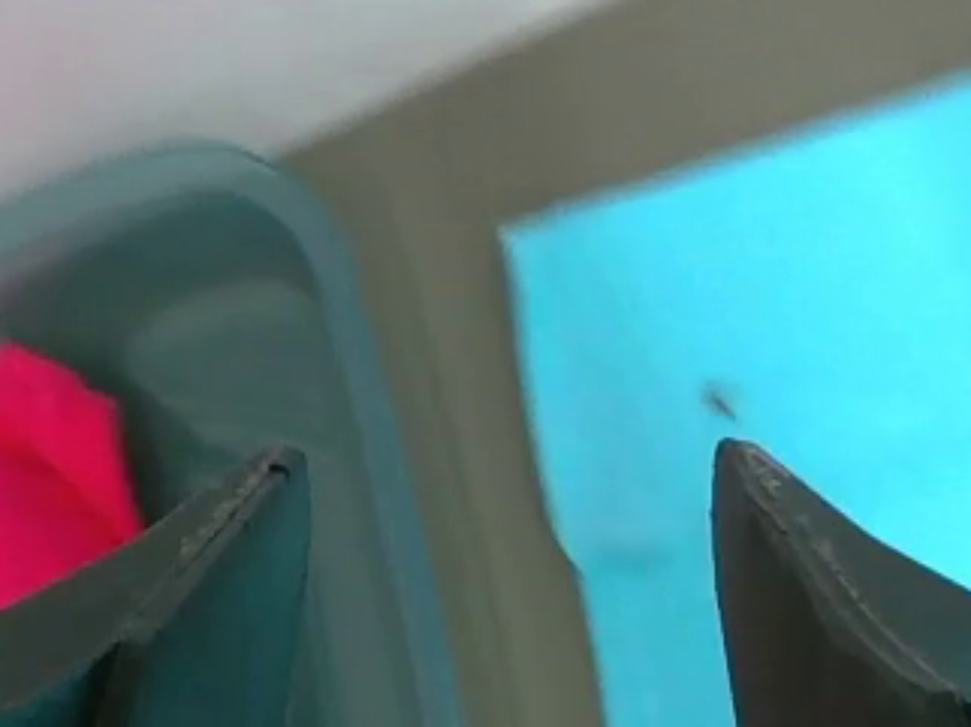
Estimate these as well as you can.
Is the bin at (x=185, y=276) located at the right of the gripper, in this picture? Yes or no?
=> no
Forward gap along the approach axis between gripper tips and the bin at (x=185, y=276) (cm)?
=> About 23.7 centimeters along the axis.
